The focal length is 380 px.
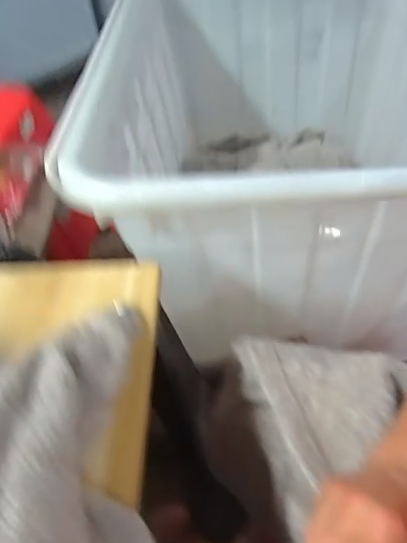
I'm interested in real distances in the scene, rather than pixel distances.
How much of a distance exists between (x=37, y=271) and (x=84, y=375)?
210 millimetres

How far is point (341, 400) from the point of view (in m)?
0.399

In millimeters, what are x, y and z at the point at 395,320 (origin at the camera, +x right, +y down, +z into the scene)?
(401, 103, 719)

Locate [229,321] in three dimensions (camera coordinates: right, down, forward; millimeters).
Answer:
(63, 104, 764)

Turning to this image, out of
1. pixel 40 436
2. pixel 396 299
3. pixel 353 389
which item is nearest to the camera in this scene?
pixel 40 436

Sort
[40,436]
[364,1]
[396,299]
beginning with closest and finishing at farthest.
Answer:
[40,436] < [396,299] < [364,1]

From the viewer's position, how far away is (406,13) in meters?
0.965

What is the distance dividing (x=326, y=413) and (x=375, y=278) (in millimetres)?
317

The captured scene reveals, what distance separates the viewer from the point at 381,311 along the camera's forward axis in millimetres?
698

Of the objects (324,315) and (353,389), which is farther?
(324,315)

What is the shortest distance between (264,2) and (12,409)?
107.8cm

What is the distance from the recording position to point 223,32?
3.467ft

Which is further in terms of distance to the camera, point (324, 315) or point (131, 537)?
point (324, 315)

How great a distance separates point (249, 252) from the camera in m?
0.576

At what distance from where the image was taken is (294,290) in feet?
2.185

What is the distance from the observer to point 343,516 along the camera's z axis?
22.8 centimetres

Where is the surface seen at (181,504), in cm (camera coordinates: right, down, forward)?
(-3.4, 48.7, 78.1)

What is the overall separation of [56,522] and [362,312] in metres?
0.608

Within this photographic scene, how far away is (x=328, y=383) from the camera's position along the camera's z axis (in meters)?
0.427

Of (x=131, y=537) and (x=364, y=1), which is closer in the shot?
(x=131, y=537)

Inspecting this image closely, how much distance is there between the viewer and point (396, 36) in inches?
40.03

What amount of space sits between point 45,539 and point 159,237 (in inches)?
14.38

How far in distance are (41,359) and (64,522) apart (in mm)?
132
